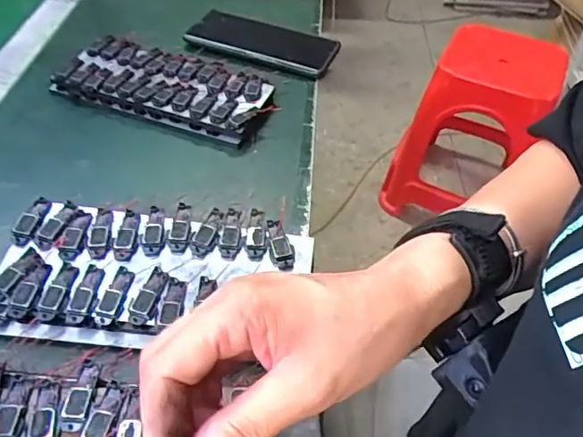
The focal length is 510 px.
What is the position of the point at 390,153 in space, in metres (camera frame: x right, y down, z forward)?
(0.305, -0.199, 1.580)

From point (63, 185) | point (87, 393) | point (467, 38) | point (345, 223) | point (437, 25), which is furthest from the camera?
point (437, 25)

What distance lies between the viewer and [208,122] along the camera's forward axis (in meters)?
0.457

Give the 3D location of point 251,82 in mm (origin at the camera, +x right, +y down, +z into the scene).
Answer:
(-39, -131, 493)

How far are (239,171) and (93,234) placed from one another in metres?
0.140

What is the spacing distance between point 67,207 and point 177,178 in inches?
4.11

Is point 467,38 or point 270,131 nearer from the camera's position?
point 270,131

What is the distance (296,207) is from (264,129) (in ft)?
0.330

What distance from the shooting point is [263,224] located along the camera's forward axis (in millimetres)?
369

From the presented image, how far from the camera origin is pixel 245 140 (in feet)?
1.521

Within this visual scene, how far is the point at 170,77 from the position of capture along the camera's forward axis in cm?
49.4

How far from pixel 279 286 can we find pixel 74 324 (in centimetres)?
16.8

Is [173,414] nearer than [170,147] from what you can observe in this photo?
Yes

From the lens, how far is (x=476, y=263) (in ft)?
0.845

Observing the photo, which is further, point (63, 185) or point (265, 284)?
point (63, 185)

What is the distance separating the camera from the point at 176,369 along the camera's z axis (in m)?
0.198

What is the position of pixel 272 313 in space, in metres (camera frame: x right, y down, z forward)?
(-0.008, 0.039, 0.209)

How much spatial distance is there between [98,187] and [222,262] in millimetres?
165

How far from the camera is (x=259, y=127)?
0.479 meters

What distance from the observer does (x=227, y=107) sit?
46.6 cm

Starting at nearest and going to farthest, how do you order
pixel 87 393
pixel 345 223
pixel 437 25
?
1. pixel 87 393
2. pixel 345 223
3. pixel 437 25

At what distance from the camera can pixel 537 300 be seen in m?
0.213

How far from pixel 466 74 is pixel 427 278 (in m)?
1.029
